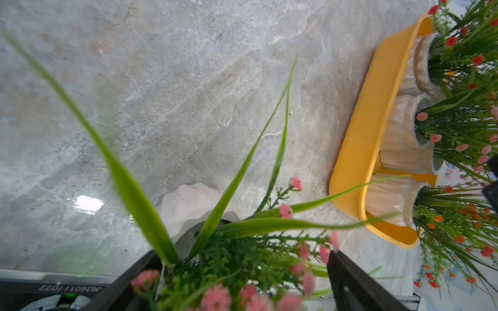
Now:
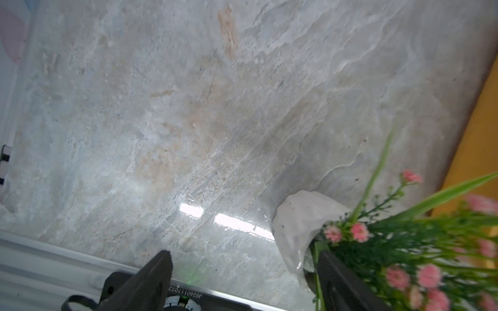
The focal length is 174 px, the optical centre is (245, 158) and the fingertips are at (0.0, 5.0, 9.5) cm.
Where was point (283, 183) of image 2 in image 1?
[216, 145]
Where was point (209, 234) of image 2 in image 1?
[118, 204]
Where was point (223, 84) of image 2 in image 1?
[148, 11]
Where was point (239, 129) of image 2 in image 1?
[167, 73]
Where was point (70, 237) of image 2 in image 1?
out of view
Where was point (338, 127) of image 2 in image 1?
[270, 97]
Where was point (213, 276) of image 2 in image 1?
[121, 260]
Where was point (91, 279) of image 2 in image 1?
out of view
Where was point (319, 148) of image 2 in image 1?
[253, 114]
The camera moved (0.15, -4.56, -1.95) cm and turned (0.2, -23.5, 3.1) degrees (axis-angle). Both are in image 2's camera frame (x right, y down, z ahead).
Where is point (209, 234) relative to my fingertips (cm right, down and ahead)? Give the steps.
Match in image 1: (118, 204)
Lens distortion: small, but non-square pixels can throw off triangulation
Estimated depth ≈ 22.8 cm
Right of the camera ≈ -4.6 cm
Down from the camera ≈ 9.3 cm
Offset = (right, down, depth) - fingertips = (-4.6, 9.3, 22.8) - (0.0, 5.0, 9.5) = (-4.6, 4.3, 13.3) cm
Would the fingertips close on that exact spot? no
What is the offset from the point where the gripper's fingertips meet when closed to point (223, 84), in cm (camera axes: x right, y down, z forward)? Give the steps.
Match in image 1: (148, 11)
Lens distortion: small
Without the rotation = (148, 11) rotated by (-0.2, 23.5, -3.1) degrees = (221, 34)
Shift in y = 34 - 84 = -50 px
Pixels from centre = 34 - 158 = -124 px
Depth = (focal length × move down - pixels from centre × move ahead) / shift = (174 × (-4.56) - (-124) × (-1.95)) / (-50) = (-793.44 - 241.8) / (-50) = -1035.24 / (-50) = 20.7 cm
Right of the camera ≈ -2.7 cm
Down from the camera ≈ -8.2 cm
Offset = (right, down, depth) - fingertips = (-2.7, -8.2, 20.7) - (0.0, 5.0, 9.5) = (-2.7, -13.2, 11.2) cm
Would the fingertips close on that exact spot? no
